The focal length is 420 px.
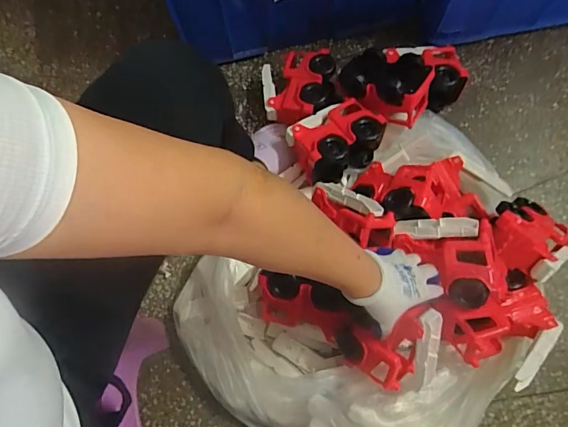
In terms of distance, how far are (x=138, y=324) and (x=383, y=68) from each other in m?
0.611

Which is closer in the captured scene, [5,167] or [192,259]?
[5,167]

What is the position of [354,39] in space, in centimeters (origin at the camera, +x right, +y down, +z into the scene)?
(14.7, -36.3, 87.6)

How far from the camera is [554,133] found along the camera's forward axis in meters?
0.798

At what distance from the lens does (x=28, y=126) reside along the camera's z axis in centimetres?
18.1

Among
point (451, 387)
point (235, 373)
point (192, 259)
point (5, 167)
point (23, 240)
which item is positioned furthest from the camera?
point (192, 259)

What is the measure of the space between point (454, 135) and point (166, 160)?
62.0 cm

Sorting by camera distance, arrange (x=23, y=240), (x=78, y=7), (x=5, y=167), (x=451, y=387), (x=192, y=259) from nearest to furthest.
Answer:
(x=5, y=167)
(x=23, y=240)
(x=451, y=387)
(x=192, y=259)
(x=78, y=7)

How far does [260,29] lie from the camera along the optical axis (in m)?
0.819

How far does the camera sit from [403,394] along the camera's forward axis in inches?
22.90

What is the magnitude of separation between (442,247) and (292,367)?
0.297m

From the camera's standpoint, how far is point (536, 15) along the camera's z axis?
797 millimetres

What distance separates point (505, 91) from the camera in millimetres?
824

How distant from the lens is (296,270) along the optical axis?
0.366m

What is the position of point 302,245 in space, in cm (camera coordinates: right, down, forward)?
(1.4, 2.5, 33.2)

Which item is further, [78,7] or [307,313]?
[78,7]

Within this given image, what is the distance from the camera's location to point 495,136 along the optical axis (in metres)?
0.802

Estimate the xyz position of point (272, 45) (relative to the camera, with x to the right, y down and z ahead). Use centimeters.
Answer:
(-2.5, -34.7, 86.5)

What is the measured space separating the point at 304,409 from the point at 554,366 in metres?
0.427

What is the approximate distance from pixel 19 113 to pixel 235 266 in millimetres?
520

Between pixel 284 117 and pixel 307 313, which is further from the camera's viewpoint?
pixel 284 117

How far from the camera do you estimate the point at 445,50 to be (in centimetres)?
78.2

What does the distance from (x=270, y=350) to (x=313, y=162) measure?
30.9 centimetres
